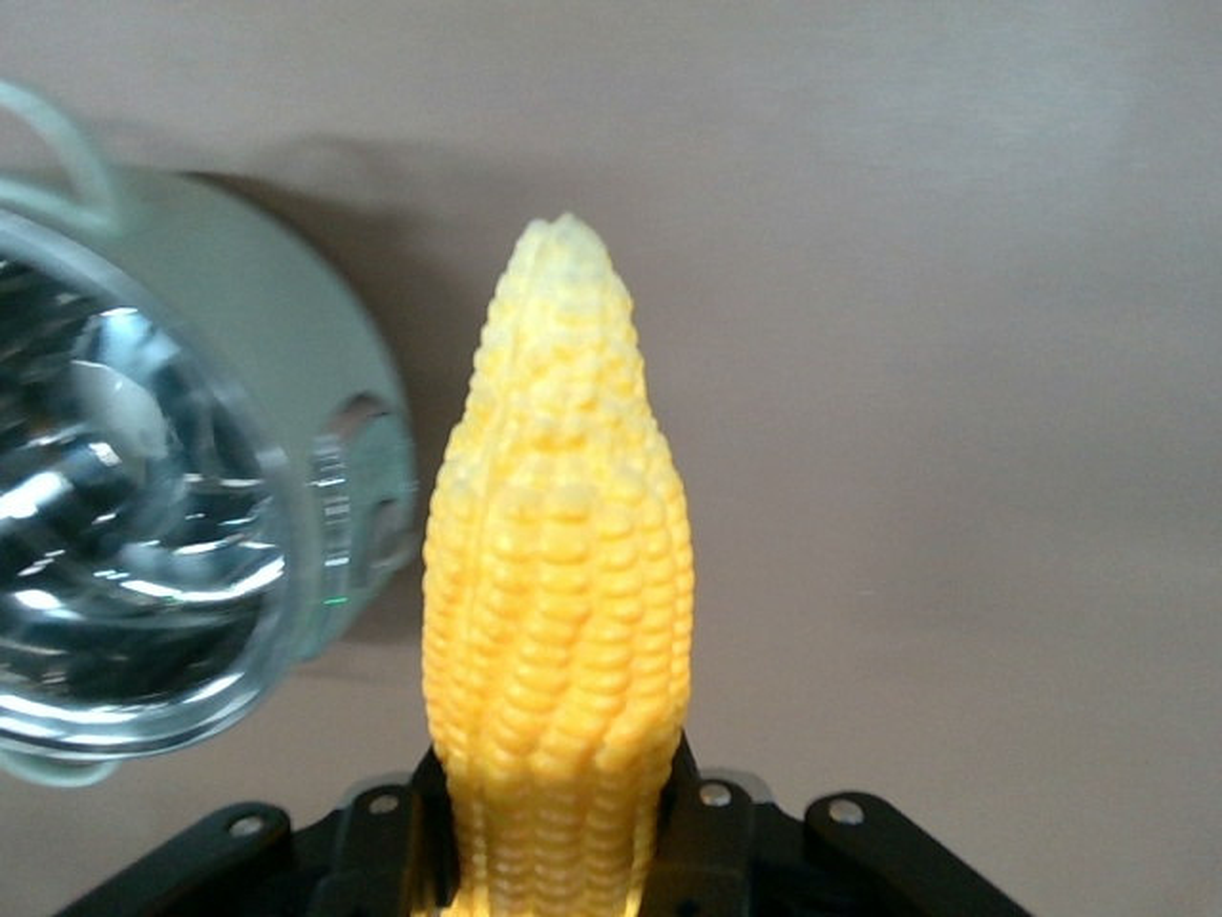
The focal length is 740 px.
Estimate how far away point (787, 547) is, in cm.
40.9
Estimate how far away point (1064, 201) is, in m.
0.33
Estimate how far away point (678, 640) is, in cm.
10.6
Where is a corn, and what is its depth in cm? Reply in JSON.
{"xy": [558, 545], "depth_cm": 9.5}
